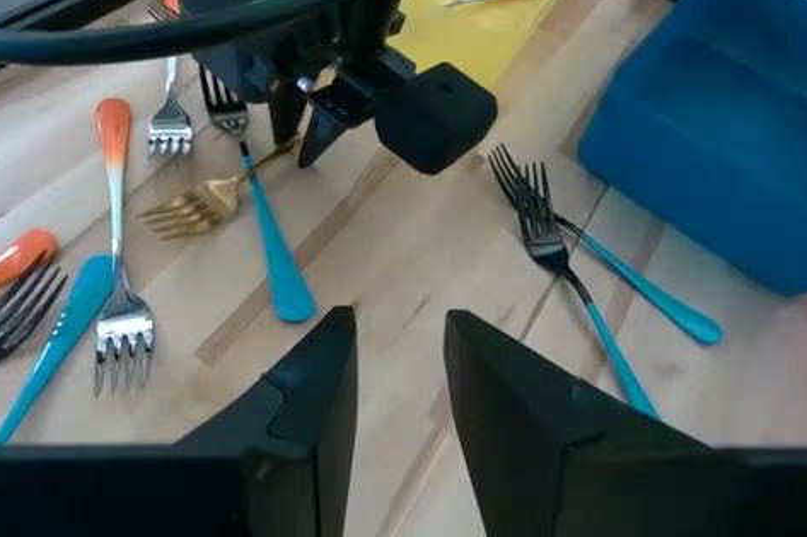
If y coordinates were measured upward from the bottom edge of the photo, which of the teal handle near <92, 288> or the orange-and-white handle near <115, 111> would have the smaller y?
the teal handle
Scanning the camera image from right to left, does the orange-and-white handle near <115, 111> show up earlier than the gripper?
no
